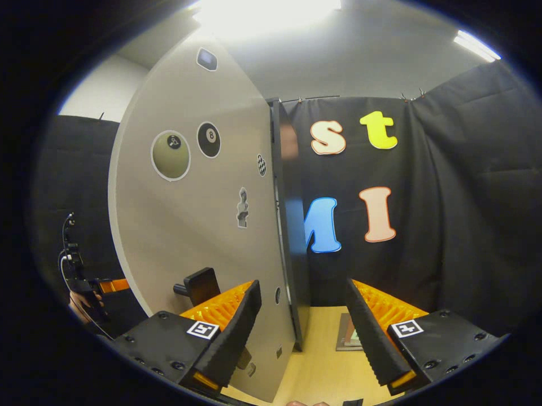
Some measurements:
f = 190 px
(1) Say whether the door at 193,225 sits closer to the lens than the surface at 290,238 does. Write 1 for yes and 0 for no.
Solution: 1
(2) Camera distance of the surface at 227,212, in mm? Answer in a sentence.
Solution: The surface at 227,212 has a depth from the camera of 231 mm.
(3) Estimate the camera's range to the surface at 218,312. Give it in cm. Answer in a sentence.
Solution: Seen from the camera, the surface at 218,312 lies at a depth of 9.0 cm.
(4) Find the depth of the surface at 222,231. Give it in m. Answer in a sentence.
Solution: In this image, the depth of the surface at 222,231 is roughly 0.216 m.
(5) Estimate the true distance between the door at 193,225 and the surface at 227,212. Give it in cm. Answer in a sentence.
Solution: From the door at 193,225 to the surface at 227,212 it is 6.4 cm.
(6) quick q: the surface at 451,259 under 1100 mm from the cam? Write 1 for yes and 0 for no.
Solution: 1
